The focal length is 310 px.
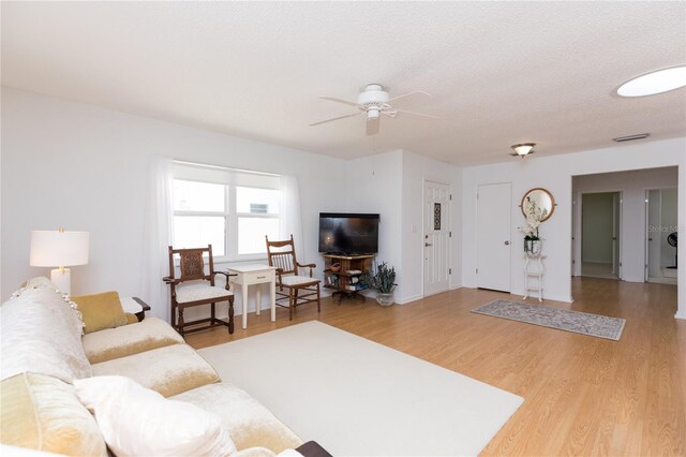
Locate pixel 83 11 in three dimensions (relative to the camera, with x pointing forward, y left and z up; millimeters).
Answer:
(1759, 1453, 1214)

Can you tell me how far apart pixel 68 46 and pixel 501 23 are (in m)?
2.77

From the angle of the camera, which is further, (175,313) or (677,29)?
(175,313)

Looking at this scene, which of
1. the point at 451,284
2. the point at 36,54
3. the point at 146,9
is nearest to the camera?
the point at 146,9

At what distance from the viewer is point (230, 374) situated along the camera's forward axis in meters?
2.59

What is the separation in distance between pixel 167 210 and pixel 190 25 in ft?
7.66

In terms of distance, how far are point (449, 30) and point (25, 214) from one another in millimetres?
3849

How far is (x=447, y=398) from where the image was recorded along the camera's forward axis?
2248 mm

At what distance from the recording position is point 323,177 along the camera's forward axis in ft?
17.5

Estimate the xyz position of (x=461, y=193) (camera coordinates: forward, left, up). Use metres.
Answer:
(6.31, -2.38, 0.70)

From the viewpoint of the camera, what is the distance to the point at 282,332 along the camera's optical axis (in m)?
3.65

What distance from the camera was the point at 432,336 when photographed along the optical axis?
138 inches

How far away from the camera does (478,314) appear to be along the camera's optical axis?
14.2 ft

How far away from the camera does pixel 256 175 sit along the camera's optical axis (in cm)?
459

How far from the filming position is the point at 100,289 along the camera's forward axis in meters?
3.28

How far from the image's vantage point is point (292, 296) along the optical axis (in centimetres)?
417

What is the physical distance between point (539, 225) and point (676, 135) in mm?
1987

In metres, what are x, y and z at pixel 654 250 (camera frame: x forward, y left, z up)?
(6.57, -6.50, -0.46)

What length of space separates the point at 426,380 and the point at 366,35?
8.27ft

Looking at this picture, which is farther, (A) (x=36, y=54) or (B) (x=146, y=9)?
(A) (x=36, y=54)

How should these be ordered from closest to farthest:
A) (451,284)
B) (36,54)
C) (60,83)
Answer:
(36,54), (60,83), (451,284)

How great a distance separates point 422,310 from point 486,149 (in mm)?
2629
